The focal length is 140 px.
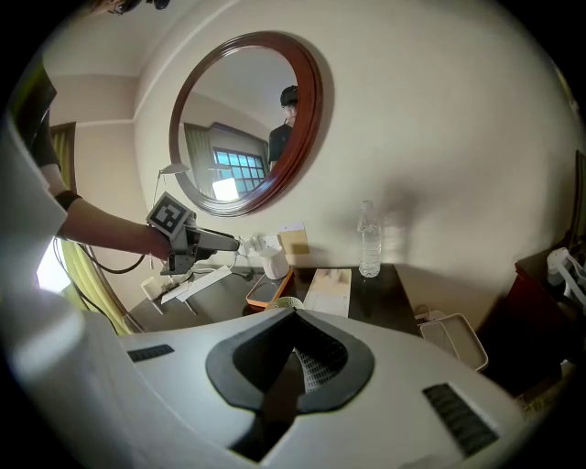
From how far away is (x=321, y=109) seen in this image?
0.988ft

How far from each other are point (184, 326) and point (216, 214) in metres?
0.45

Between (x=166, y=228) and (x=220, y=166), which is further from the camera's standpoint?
(x=220, y=166)

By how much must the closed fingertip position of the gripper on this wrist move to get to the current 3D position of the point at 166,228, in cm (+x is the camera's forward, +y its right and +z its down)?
(8.7, -22.3, -6.7)

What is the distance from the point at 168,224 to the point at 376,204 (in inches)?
19.47

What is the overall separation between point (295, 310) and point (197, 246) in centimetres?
23.9

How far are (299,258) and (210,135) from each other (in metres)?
0.64

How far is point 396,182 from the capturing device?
321 mm

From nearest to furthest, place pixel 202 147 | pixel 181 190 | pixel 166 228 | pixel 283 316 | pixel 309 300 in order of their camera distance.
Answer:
pixel 283 316
pixel 166 228
pixel 309 300
pixel 202 147
pixel 181 190

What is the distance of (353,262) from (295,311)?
0.40 meters

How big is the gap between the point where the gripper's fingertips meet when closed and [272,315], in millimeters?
16

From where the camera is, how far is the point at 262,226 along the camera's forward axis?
0.52 meters

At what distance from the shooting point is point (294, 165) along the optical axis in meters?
0.38

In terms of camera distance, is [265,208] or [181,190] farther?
[181,190]

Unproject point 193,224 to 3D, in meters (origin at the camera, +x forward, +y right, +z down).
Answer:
(0.255, -0.216, -0.025)

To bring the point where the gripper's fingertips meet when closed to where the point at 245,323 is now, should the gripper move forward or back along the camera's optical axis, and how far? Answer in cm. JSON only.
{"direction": "back", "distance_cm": 2.4}

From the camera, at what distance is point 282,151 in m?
0.38

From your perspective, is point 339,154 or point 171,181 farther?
point 171,181

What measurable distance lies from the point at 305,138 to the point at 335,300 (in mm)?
434

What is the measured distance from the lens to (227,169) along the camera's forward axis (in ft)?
1.57

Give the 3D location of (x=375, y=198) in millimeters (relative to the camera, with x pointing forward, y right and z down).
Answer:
(356, 229, -109)

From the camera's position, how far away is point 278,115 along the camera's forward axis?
34.4cm

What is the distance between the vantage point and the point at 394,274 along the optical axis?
1.155 ft

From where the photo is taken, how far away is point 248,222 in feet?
1.76

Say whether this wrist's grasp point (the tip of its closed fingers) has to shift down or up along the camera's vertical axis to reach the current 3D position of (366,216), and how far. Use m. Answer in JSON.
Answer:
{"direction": "up", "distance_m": 0.104}

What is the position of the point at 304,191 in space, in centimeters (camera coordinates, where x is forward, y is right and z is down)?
(42.1, 2.8, -13.9)

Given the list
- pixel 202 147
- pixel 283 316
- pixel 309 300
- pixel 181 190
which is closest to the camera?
pixel 283 316
